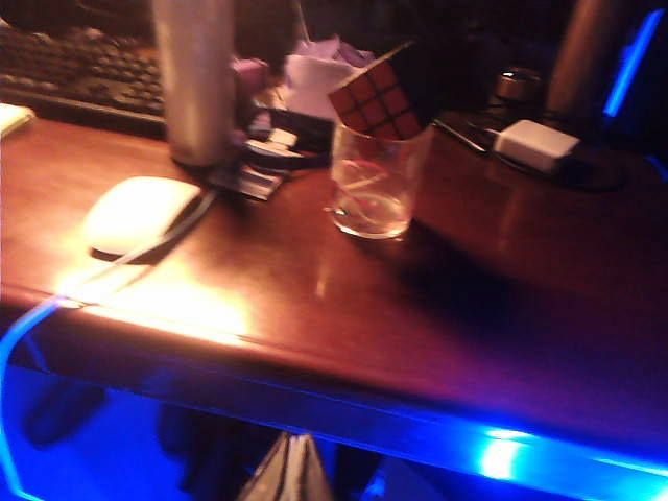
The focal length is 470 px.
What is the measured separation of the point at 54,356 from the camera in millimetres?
324

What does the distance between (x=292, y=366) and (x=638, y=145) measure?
0.62 meters

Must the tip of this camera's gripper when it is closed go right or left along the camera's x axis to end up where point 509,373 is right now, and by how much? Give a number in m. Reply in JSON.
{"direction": "right", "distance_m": 0.115}

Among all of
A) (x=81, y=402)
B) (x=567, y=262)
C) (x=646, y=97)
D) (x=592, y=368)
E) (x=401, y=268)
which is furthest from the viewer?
(x=81, y=402)

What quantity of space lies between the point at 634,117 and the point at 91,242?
29.83 inches

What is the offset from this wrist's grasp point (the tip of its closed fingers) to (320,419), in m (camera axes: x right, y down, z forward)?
(-0.005, 0.069, 0.209)

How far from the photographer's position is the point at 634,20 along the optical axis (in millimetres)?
593

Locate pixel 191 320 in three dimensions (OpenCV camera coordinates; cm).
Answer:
(-9.8, 4.5, 30.7)

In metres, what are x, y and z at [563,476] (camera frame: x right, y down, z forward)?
(0.131, 0.134, 0.284)

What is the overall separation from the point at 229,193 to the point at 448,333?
240 mm

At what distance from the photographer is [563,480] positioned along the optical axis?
0.29 metres

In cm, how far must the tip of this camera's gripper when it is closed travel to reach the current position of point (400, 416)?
20.7

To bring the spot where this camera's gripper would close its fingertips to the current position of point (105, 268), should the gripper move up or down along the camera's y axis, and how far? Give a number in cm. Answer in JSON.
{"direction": "up", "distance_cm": 2.6}

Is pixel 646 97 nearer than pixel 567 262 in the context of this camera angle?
No

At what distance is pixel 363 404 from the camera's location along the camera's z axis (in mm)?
288

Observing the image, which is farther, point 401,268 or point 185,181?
point 185,181

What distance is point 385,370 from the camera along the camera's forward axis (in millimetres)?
292

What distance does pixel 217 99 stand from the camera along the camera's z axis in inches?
17.64

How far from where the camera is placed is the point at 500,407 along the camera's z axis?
0.918 ft

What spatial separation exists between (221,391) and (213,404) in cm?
1.6

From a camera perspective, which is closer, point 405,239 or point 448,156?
point 405,239

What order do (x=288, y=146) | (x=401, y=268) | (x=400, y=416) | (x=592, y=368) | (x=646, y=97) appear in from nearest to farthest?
(x=400, y=416)
(x=592, y=368)
(x=401, y=268)
(x=288, y=146)
(x=646, y=97)

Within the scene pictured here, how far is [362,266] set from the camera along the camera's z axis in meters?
0.37

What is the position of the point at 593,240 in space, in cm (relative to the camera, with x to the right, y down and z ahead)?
(23.4, -1.0, 44.5)

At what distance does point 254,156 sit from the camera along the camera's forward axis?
1.559ft

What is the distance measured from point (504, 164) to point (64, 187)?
46.4cm

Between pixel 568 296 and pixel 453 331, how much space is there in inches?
4.38
